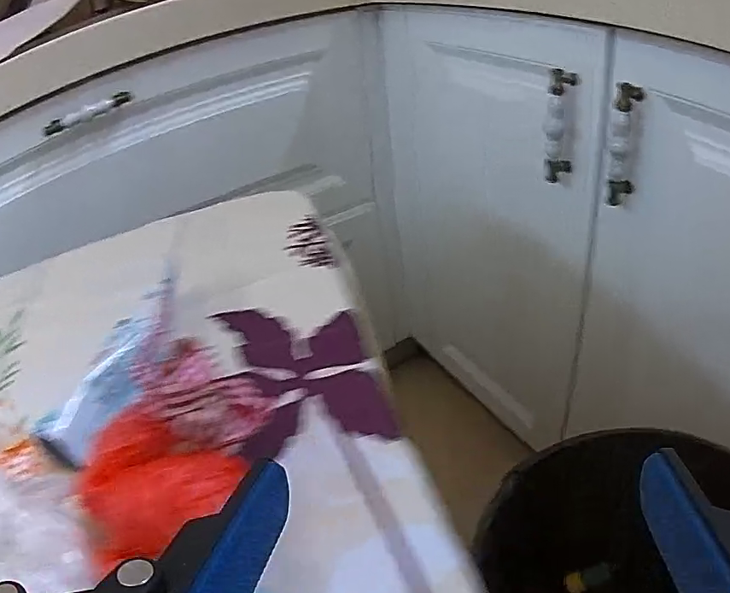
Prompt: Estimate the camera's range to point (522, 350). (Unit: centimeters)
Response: 71.5 centimeters

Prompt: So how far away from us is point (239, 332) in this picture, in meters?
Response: 0.278 meters

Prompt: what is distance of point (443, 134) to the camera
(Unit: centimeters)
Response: 67.2 centimeters

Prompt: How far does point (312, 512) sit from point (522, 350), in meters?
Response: 0.586 meters

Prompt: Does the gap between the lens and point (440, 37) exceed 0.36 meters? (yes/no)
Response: yes

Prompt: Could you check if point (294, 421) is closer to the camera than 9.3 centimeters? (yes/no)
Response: no

